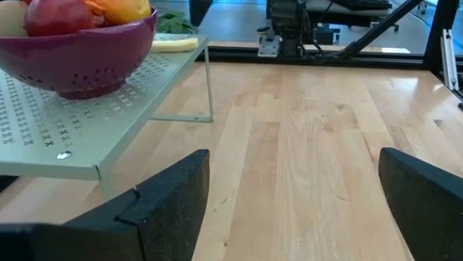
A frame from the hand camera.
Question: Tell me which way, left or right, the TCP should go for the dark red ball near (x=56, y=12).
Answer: Left.

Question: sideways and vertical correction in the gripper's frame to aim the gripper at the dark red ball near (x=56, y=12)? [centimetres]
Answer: Left by 16 cm, up by 4 cm.

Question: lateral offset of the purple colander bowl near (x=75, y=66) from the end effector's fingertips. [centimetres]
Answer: Left by 16 cm.

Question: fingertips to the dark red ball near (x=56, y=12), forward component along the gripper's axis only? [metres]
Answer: ~0.13 m.

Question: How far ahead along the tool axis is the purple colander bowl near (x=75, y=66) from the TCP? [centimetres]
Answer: ~13 cm.

